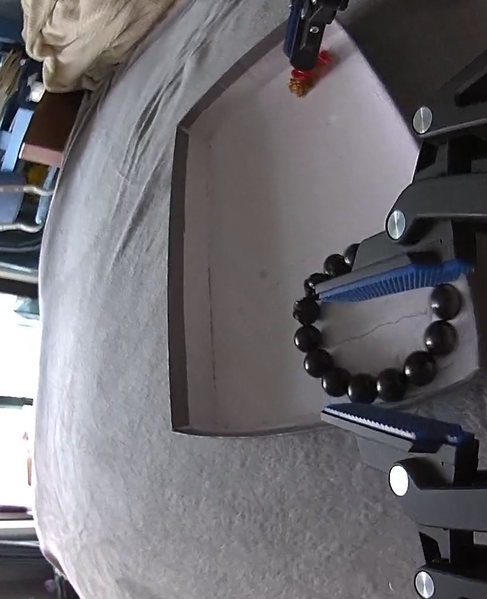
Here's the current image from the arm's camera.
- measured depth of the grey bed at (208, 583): 204 millimetres
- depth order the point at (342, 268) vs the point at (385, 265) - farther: The point at (342, 268)
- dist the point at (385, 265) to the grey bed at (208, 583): 257 millimetres
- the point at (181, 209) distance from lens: 296 millimetres
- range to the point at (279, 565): 166 millimetres
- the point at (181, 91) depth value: 443 millimetres
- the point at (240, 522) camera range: 199 millimetres
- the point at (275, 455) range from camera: 193 millimetres
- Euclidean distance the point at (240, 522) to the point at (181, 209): 246 millimetres
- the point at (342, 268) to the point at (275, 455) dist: 112 millimetres
